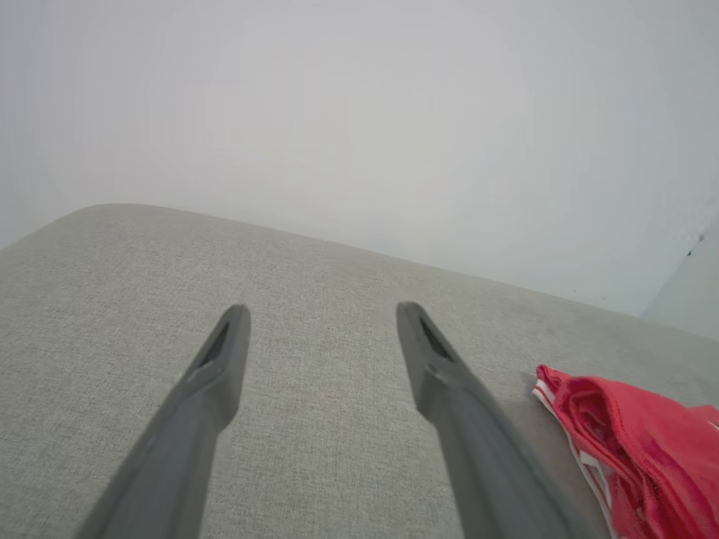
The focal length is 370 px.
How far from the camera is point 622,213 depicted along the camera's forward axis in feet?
2.323

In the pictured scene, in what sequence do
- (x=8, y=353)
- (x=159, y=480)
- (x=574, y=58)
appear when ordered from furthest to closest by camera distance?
(x=574, y=58)
(x=8, y=353)
(x=159, y=480)

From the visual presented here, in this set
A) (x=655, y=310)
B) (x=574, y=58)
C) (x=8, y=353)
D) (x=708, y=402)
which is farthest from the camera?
(x=655, y=310)

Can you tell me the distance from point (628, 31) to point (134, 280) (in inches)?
28.64

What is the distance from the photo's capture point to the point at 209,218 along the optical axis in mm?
475

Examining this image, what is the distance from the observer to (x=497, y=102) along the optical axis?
0.591 metres

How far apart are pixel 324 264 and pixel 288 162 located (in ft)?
0.879

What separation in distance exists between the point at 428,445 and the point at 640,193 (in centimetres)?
68.2

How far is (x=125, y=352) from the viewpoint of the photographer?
9.76 inches

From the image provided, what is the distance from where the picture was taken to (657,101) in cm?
60.5

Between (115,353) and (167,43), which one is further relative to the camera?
(167,43)

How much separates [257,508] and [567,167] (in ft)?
2.258

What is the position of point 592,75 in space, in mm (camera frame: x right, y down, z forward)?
(357, -298, 577)

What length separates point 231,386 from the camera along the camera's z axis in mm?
82

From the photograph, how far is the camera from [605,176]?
66.8 cm

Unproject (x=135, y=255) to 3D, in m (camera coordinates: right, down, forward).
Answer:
(-0.230, -0.014, 0.357)

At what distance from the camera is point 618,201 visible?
27.31 inches

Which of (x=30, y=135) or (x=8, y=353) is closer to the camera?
(x=8, y=353)

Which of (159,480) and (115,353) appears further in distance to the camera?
(115,353)

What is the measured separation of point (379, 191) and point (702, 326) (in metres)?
0.875

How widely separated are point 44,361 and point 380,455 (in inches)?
9.08

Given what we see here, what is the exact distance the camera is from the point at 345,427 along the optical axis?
24.6 centimetres

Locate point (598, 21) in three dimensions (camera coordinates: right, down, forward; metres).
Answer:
(0.341, -0.354, 0.528)
